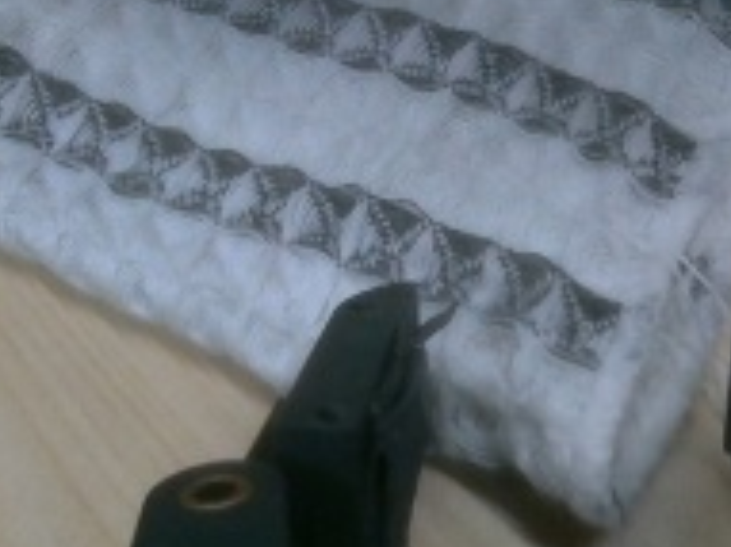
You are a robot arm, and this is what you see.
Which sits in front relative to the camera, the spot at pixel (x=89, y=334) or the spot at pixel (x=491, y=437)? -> The nearer one is the spot at pixel (x=491, y=437).
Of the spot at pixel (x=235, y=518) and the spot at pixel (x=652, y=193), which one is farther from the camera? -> It would be the spot at pixel (x=652, y=193).
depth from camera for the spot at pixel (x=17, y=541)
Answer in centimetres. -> Maybe 11.7 centimetres.
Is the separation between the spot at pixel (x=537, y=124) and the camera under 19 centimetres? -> Yes
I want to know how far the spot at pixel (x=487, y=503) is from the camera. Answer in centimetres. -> Estimated at 11.0 centimetres.
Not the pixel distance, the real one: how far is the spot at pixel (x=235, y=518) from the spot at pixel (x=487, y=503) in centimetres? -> 5.5 centimetres or so.
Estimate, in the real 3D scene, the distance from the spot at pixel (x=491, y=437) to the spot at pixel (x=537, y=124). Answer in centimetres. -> About 5.1 centimetres apart.
